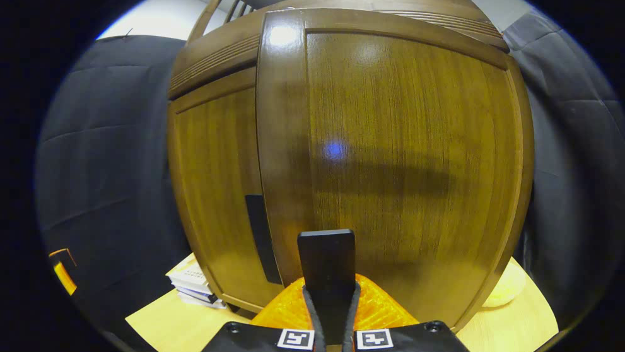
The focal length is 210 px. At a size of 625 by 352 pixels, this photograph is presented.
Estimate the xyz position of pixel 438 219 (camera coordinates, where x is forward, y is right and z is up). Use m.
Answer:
(0.113, 0.083, -0.032)

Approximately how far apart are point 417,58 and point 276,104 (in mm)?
95

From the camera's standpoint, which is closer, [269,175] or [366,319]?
[366,319]

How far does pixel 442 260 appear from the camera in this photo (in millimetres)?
116

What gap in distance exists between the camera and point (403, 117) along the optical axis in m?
0.105

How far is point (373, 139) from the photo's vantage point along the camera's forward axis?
4.43 inches

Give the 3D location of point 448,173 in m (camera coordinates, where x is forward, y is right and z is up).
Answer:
(0.105, 0.084, 0.003)

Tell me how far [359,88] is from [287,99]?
0.141ft

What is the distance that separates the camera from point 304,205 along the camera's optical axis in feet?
0.419

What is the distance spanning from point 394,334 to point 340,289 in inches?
1.91

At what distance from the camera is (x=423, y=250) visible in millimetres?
119

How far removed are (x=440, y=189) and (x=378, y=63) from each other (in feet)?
0.320

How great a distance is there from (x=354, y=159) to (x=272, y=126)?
54mm

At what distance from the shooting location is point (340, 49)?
103 millimetres

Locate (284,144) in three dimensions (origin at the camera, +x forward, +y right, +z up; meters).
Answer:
(0.119, -0.017, 0.021)

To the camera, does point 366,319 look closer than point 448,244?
Yes

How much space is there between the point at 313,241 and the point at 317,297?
0.038 m

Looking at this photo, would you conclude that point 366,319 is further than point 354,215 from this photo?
No

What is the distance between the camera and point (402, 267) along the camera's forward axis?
0.126 metres

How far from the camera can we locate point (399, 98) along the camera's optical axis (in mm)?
103

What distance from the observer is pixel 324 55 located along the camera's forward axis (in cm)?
10.7
